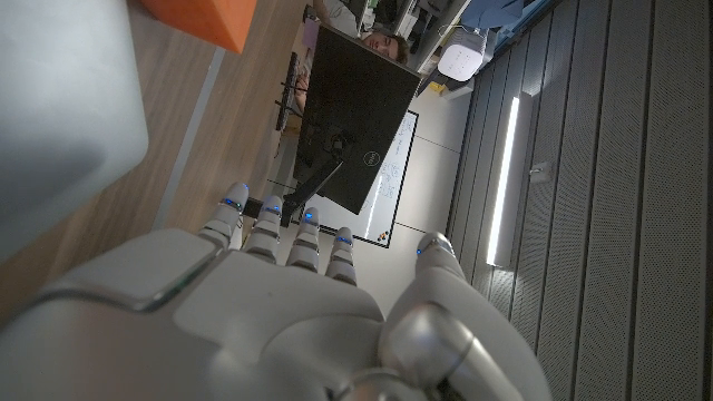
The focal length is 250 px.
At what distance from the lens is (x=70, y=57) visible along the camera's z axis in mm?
93

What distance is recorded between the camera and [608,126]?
4.363ft

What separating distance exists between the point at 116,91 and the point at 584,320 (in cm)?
178.7

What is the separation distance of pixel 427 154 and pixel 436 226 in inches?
26.95

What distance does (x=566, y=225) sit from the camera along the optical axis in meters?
1.422

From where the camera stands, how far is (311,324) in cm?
6.5

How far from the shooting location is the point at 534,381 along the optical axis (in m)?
0.053

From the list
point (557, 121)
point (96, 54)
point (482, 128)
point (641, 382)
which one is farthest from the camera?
point (482, 128)

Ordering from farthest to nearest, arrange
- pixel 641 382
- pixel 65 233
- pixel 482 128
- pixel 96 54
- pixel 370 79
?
pixel 482 128 → pixel 641 382 → pixel 370 79 → pixel 65 233 → pixel 96 54

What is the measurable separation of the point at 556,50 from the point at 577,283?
4.973 feet

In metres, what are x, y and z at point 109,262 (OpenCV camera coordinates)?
(-0.061, 0.013, 0.062)

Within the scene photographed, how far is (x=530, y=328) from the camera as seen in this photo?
147.9 cm

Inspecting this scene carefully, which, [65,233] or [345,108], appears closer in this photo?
[65,233]

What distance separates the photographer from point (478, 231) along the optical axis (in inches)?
81.89

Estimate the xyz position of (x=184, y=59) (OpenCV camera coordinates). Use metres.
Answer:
(-0.134, -0.108, 0.197)

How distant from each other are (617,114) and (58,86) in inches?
77.80

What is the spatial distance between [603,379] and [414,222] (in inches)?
59.52

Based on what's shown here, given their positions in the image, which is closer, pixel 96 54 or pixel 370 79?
pixel 96 54

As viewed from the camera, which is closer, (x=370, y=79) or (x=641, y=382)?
(x=370, y=79)

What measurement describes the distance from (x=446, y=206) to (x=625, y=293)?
1.462m

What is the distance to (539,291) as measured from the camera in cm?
148.0

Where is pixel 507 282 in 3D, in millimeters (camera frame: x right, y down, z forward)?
(1075, 484, 1704)

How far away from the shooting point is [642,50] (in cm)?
125.3
